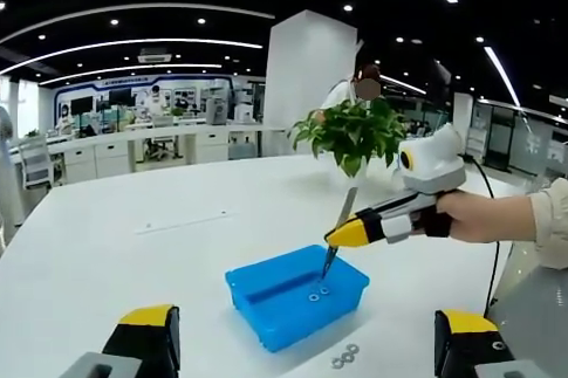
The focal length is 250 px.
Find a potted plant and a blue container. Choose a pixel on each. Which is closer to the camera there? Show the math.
Potted plant: pixel (357, 132), depth ≈ 72.9 cm
Blue container: pixel (281, 296), depth ≈ 34.2 cm
Compare the depths: 34.2 < 72.9
Answer: blue container
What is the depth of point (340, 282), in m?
0.36
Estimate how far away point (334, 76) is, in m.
3.25
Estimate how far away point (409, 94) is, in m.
4.97
